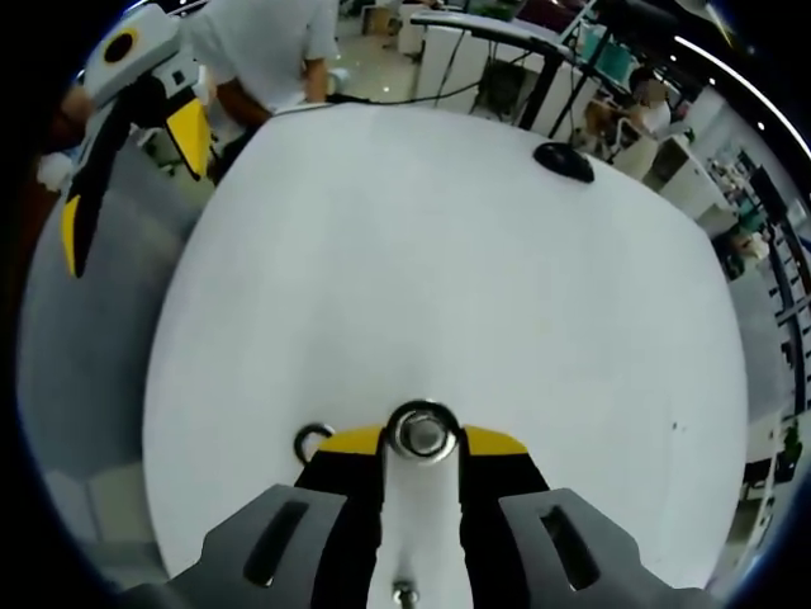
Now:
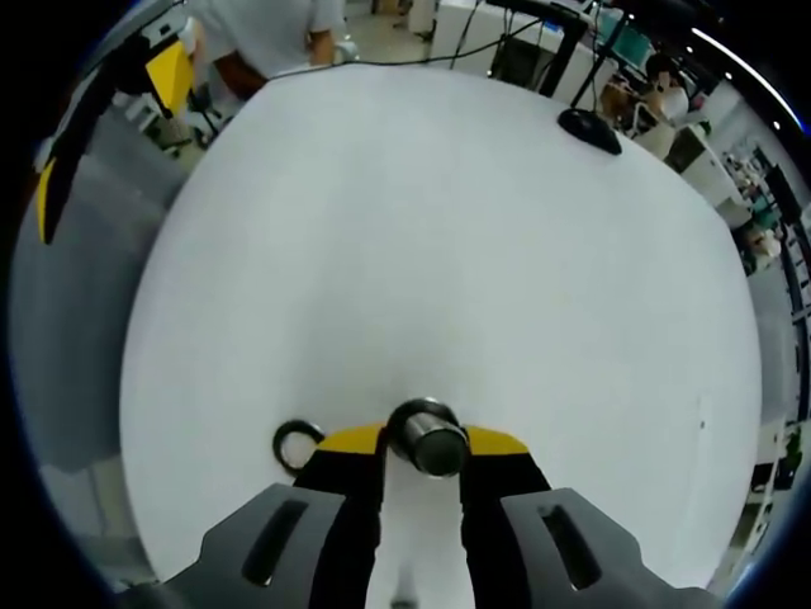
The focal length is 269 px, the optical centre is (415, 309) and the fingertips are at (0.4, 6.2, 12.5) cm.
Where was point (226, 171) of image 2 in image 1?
[234, 204]
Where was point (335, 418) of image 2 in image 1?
[345, 422]
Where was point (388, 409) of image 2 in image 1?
[389, 410]
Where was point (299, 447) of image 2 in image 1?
[315, 445]
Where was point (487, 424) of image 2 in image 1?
[485, 425]
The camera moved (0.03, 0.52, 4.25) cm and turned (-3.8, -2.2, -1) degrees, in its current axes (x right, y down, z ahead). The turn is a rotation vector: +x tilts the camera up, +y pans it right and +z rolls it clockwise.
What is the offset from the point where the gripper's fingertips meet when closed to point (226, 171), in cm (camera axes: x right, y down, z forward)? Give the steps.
Match in image 1: (234, 204)
Lens distortion: too large to triangulate
Depth by eye ≈ 18.0 cm
Right of the camera ≈ -17.7 cm
Down from the camera ≈ -12.9 cm
Offset = (right, down, depth) − fingertips = (-17.7, -12.9, 18.0) − (0.4, 6.2, 12.5) = (-18.1, -19.1, 5.5) cm
Between the fingers? no
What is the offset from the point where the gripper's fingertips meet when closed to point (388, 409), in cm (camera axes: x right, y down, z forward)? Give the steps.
Match in image 1: (389, 410)
Lens distortion: too large to triangulate
Depth by eye ≈ 13.8 cm
Right of the camera ≈ -1.5 cm
Down from the camera ≈ 5.4 cm
Offset = (right, down, depth) − fingertips = (-1.5, 5.4, 13.8) − (0.4, 6.2, 12.5) = (-1.9, -0.8, 1.3) cm
Between the fingers? maybe
